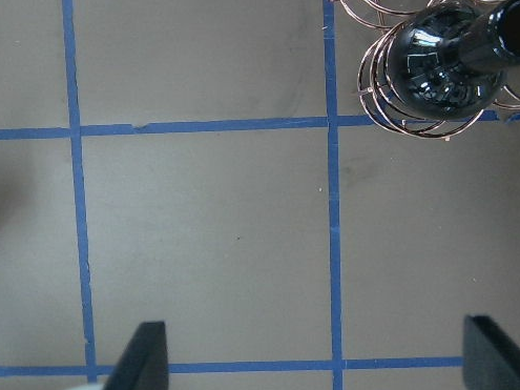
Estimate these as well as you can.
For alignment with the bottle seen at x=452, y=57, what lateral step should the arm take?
8.3 cm to the right
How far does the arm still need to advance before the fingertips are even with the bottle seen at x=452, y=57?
Around 11.2 cm
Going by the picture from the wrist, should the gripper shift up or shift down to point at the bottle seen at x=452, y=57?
Up
